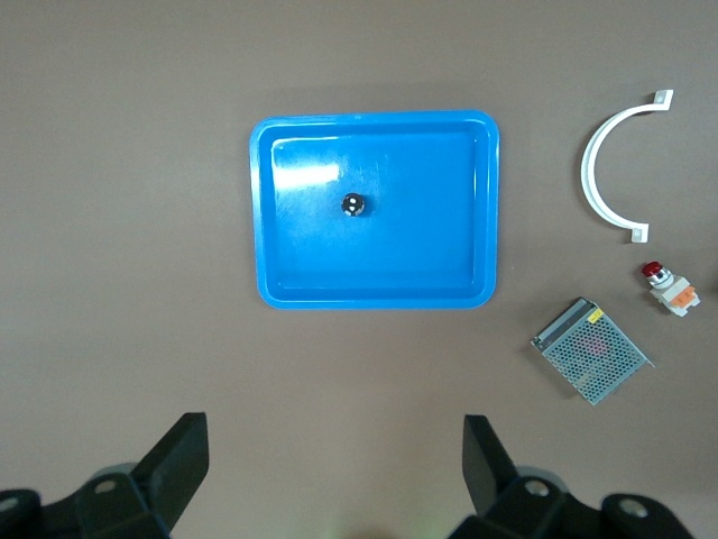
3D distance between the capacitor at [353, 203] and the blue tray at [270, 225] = 13.2 cm
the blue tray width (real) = 33.9 cm
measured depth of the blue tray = 62.5 cm
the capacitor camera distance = 57.6 cm
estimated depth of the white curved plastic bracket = 57.9 cm
